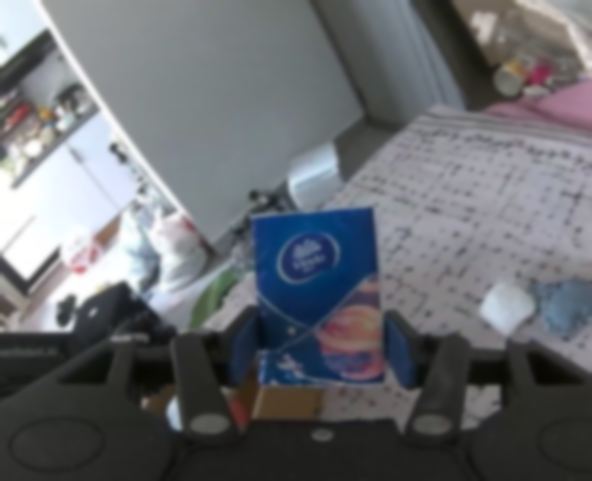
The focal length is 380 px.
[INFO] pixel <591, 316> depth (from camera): 0.26 m
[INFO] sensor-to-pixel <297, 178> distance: 1.38 m
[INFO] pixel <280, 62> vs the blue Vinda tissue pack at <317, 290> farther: Pixel <280, 62>
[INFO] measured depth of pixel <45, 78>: 2.12 m
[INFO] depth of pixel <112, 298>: 1.24 m
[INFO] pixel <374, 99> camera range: 1.53 m
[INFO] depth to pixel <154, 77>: 1.16 m
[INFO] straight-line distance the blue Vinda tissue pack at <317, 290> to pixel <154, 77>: 1.28 m
